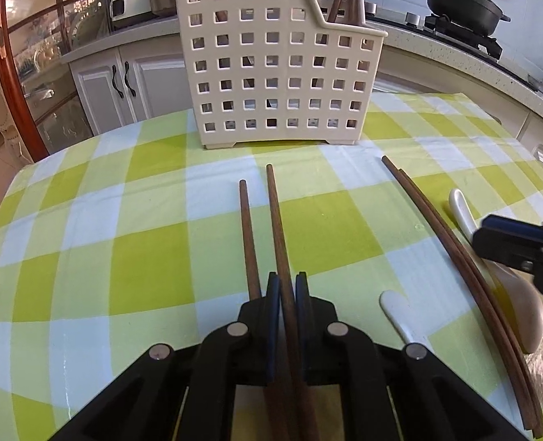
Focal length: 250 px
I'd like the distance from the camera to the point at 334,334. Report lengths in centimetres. 7.4 centimetres
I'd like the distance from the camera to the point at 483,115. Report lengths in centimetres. 31.0 centimetres
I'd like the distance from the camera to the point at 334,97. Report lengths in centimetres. 17.5 centimetres
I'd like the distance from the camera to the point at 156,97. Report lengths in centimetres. 66.8 centimetres
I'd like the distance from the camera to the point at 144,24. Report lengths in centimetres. 46.9 centimetres
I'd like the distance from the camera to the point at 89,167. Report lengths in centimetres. 20.6 centimetres
